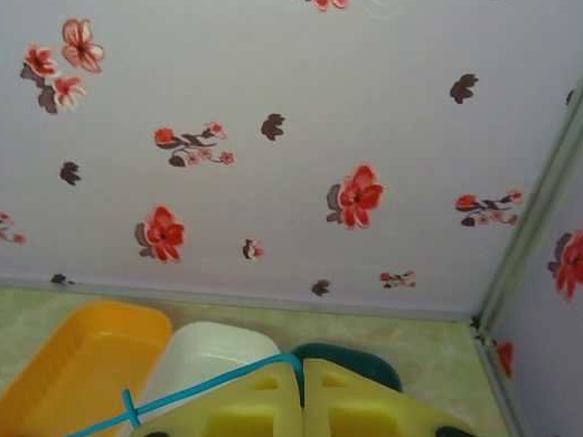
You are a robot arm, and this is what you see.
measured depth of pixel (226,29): 561 millimeters
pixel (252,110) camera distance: 620 millimeters
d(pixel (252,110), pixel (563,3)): 418 millimeters
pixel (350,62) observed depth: 578 millimeters
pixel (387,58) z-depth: 573 millimeters
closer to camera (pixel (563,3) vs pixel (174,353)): pixel (563,3)
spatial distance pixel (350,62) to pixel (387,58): 49 millimeters
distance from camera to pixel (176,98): 614 millimeters
